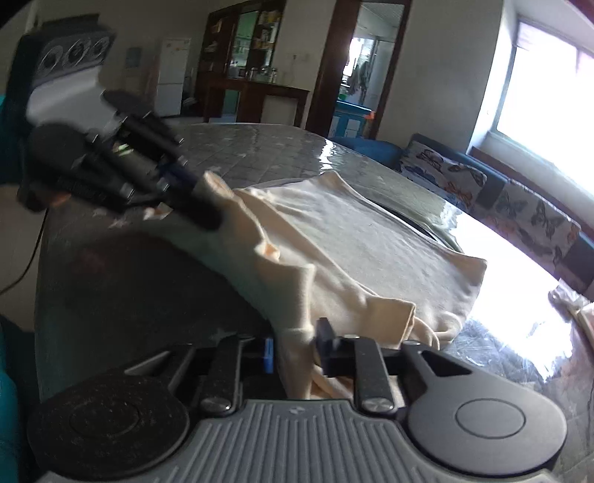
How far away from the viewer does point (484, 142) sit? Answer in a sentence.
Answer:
The distance between the lens and point (484, 142) is 1.89 metres.
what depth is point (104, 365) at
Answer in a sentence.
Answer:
The camera is separated from point (104, 365) by 0.13 metres.
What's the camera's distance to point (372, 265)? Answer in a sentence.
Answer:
The distance from the camera to point (372, 265) comes out to 0.27 metres.
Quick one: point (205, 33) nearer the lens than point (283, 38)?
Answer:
no
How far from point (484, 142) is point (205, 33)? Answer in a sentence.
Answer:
The real-world distance between point (205, 33) and point (484, 142) is approximately 4.75 metres.
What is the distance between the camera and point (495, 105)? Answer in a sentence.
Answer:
The distance from the camera to point (495, 105) is 1.67 metres.
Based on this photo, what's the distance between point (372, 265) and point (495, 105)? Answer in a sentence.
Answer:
distance from point (372, 265) to point (495, 105) is roughly 2.55 metres
